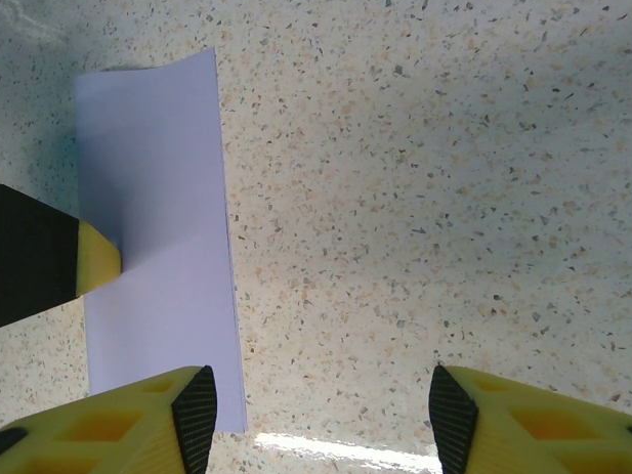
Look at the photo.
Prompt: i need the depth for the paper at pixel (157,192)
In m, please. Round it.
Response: 0.22m from the camera.

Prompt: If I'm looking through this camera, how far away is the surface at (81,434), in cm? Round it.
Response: 7cm from the camera.

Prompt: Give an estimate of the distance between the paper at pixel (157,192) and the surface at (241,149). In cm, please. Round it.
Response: Approximately 6cm.

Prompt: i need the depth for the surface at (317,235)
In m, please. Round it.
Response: 0.18m, roughly.

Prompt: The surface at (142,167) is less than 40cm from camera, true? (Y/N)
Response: Y.

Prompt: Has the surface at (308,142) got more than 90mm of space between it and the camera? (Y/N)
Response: Y.

